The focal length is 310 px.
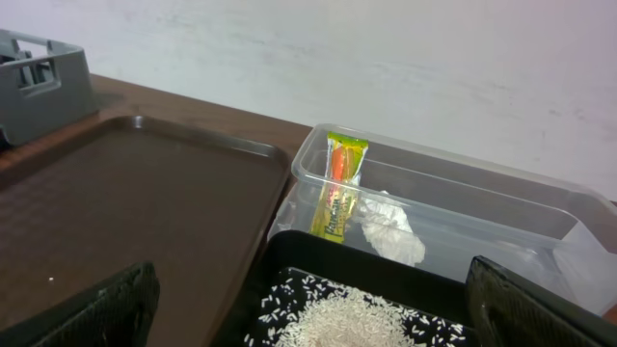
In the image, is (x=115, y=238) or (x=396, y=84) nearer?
(x=115, y=238)

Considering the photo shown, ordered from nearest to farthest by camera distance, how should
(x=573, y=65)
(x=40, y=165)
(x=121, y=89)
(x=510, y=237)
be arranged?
(x=510, y=237) < (x=40, y=165) < (x=573, y=65) < (x=121, y=89)

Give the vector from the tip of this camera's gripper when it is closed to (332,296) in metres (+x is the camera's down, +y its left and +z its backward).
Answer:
(0.078, -0.024, -0.189)

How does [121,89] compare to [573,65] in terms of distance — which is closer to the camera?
[573,65]

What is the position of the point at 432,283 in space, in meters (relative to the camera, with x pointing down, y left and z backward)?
(0.098, -0.111, -0.273)

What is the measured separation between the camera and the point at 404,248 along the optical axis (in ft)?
1.071

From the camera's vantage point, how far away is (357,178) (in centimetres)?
34.3

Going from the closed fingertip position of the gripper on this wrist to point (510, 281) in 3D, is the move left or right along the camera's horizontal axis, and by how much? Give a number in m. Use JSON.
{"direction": "right", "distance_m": 0.050}

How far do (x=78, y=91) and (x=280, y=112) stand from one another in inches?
13.13

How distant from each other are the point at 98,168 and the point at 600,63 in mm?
724

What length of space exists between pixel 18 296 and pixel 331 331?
24.7 centimetres

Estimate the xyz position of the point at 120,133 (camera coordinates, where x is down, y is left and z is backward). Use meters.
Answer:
(-0.059, 0.284, -0.476)

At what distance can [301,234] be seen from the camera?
0.289 metres

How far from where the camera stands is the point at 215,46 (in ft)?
1.926

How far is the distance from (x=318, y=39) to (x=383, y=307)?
440 mm

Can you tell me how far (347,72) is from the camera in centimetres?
55.4

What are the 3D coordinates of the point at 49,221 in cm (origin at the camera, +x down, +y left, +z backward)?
(4.9, 25.6, -30.9)

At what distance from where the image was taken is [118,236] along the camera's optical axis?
0.307 m

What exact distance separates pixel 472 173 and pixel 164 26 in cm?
58.9

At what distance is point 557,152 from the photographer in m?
0.533

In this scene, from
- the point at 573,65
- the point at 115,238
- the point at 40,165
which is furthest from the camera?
the point at 573,65

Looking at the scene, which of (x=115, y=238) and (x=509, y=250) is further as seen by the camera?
(x=509, y=250)

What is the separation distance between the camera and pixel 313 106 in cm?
59.6

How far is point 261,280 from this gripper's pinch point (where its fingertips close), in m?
0.190

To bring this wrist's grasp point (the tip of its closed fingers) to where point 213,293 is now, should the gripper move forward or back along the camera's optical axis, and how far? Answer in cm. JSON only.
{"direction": "forward", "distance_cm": 17.8}

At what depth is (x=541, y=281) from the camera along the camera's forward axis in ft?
1.124

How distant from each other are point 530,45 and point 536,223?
28.1cm
